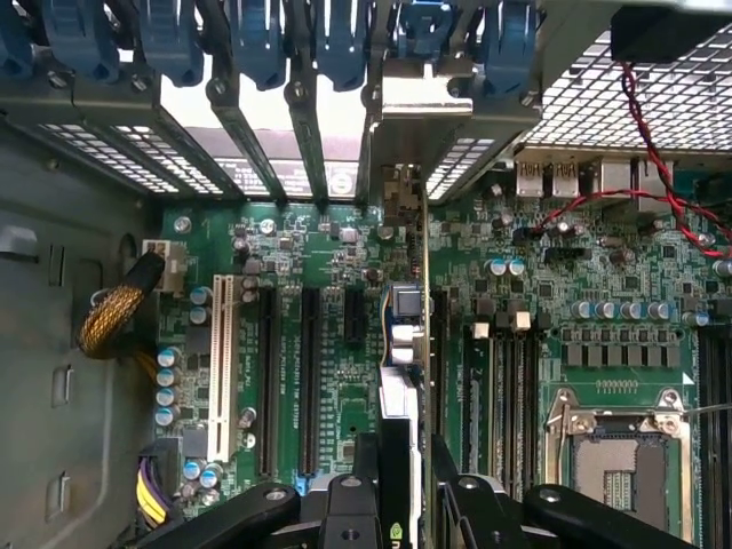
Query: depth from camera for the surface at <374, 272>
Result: Close to 225mm.
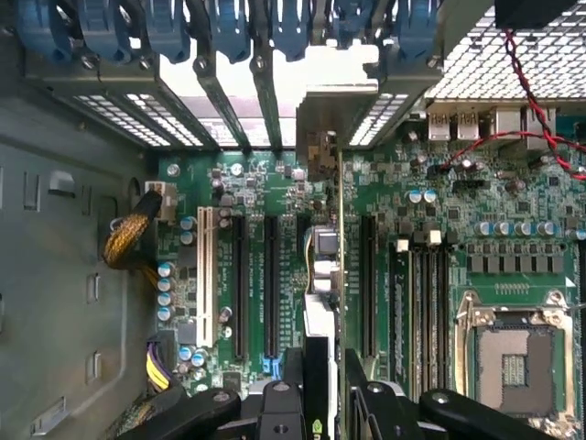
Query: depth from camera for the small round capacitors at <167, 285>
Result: Close to 228mm.
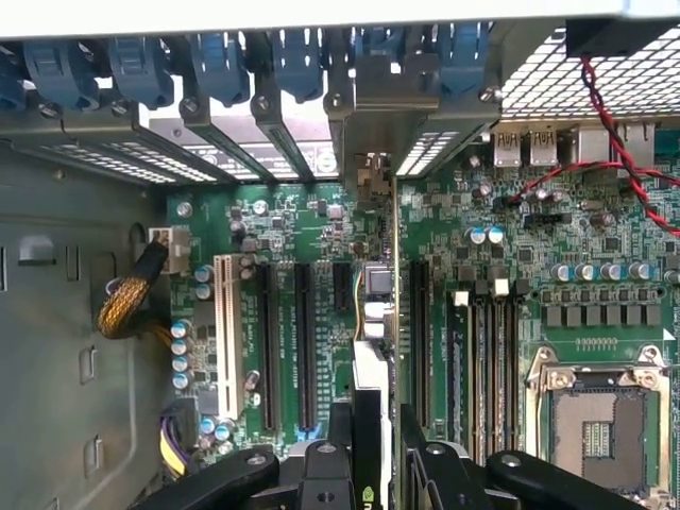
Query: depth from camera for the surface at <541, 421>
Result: Close to 225mm.
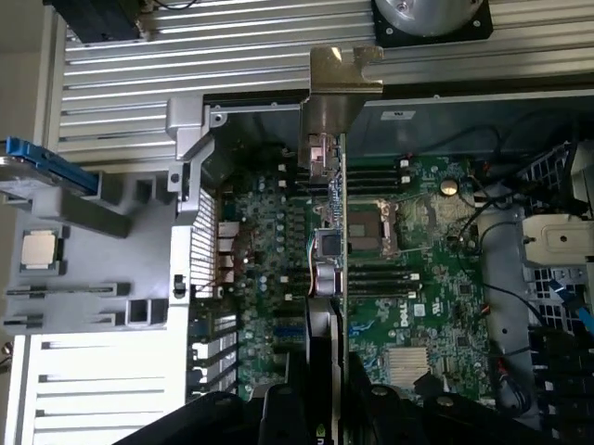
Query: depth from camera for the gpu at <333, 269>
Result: Close to 142mm.
